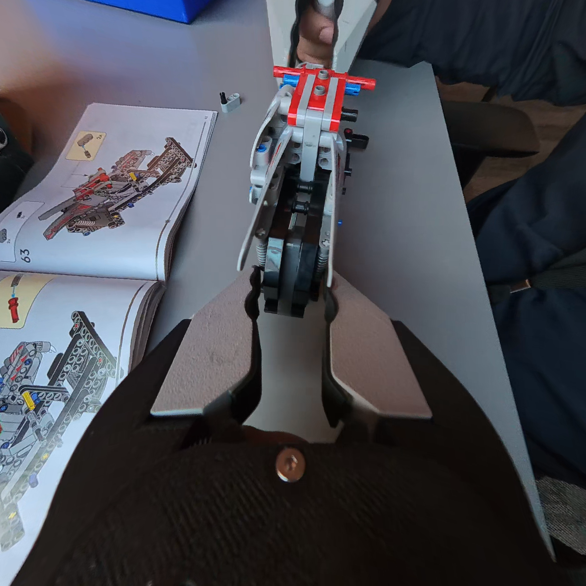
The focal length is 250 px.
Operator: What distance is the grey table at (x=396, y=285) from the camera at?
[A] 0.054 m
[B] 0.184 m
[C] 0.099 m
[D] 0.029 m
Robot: B
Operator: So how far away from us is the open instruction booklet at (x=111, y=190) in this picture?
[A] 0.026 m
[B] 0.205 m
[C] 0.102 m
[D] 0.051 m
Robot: B
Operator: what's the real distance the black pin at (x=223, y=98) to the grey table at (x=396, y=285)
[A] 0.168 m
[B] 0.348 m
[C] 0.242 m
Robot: C
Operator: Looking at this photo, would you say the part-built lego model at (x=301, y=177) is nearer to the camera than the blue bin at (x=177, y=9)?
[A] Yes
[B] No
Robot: A
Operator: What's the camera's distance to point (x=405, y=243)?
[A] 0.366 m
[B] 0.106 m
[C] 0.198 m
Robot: C
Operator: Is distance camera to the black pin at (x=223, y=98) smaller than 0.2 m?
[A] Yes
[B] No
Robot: B
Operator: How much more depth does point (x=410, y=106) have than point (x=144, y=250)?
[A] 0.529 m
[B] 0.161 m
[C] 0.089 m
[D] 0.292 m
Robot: C
